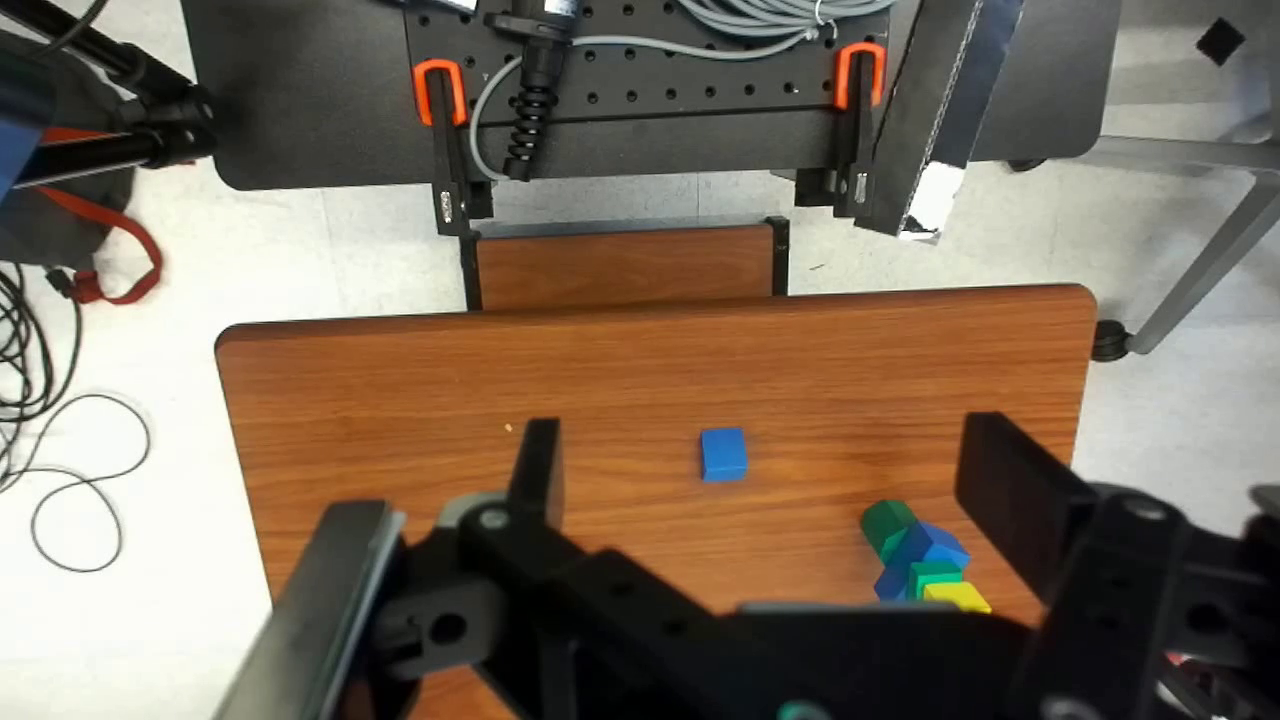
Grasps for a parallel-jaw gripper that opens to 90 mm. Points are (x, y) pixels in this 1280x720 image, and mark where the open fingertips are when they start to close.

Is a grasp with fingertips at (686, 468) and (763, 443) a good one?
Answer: Yes

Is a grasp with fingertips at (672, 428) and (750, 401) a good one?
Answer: No

